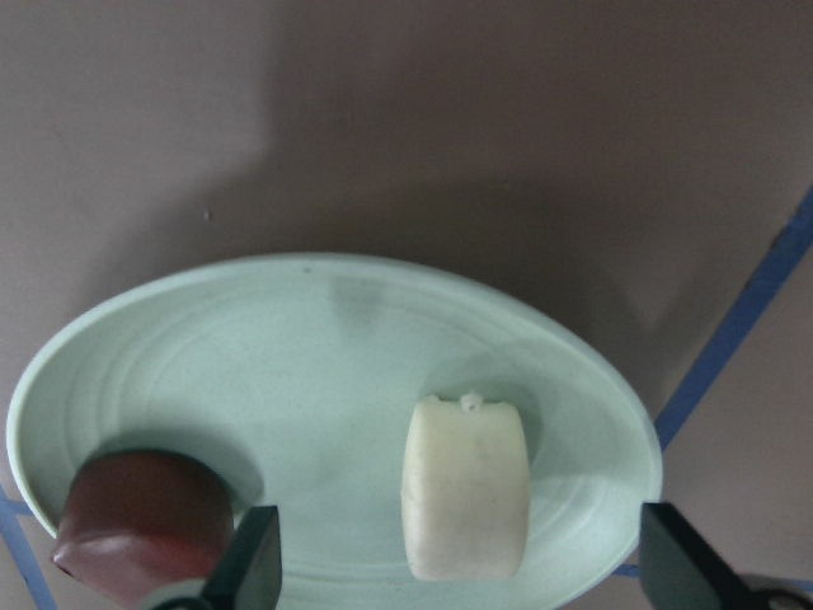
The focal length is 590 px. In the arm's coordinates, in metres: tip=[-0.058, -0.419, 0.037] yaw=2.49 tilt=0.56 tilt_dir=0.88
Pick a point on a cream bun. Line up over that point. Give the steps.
Cream bun: at (466, 486)
Going straight down, the gripper lands at: (454, 505)
Gap right in the picture ~ 0.003 m
Gap up in the picture ~ 0.004 m
Picture right, in the arm's axes = (cos(yaw), sin(yaw)) = (cos(2.49), sin(2.49)) = (-0.795, 0.606)
Picture up, in the arm's axes = (-sin(yaw), cos(yaw)) = (-0.606, -0.795)
Move = gap right * picture right + gap up * picture up = 0.003 * (-0.795, 0.606) + 0.004 * (-0.606, -0.795) = (-0.005, -0.001) m
Goal = tip + move = (-0.058, -0.419) + (-0.005, -0.001) = (-0.063, -0.420) m
Length of the move = sqrt((-0.005)**2 + (-0.001)**2) = 0.005 m
Lined up before moving (within 0.02 m)? 0.005 < 0.02, so yes
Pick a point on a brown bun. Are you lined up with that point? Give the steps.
Brown bun: at (144, 521)
Going straight down, the gripper lands at: (454, 505)
Gap right in the picture ~ -0.093 m
Gap up in the picture ~ -0.015 m
Picture right, in the arm's axes = (cos(yaw), sin(yaw)) = (cos(2.49), sin(2.49)) = (-0.795, 0.606)
Picture up, in the arm's axes = (-sin(yaw), cos(yaw)) = (-0.606, -0.795)
Move = gap right * picture right + gap up * picture up = -0.093 * (-0.795, 0.606) + (-0.015) * (-0.606, -0.795) = (0.083, -0.044) m
Goal = tip + move = (-0.058, -0.419) + (0.083, -0.044) = (0.025, -0.463) m
Length of the move = sqrt(0.083**2 + (-0.044)**2) = 0.094 m
Lined up (within 0.02 m)? 0.094 >= 0.02, so no
